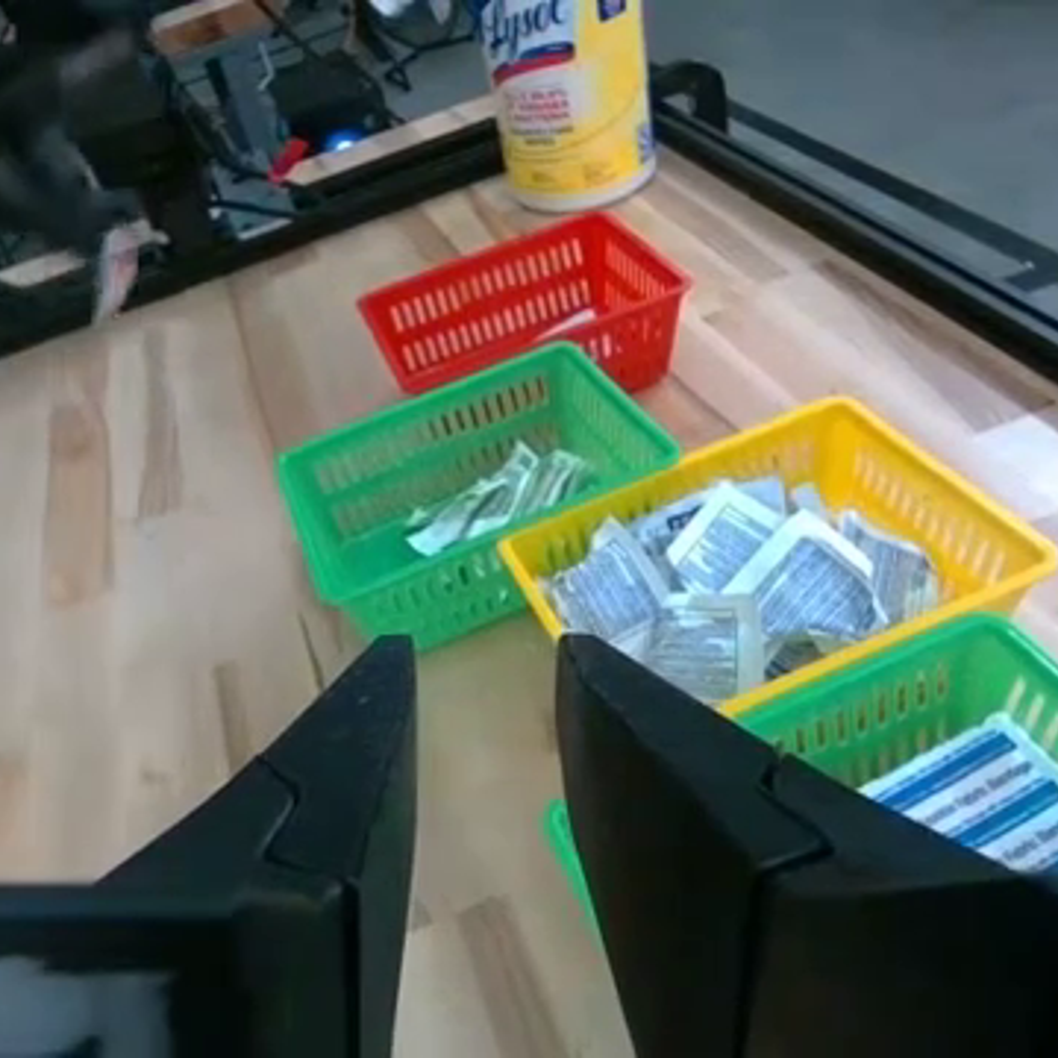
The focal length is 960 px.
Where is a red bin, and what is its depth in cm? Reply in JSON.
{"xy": [574, 283], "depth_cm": 54.7}
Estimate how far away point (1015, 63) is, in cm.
242.5
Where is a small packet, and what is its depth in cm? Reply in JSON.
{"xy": [718, 545], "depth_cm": 32.0}
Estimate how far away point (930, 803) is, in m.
0.27
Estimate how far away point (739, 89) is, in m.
2.73
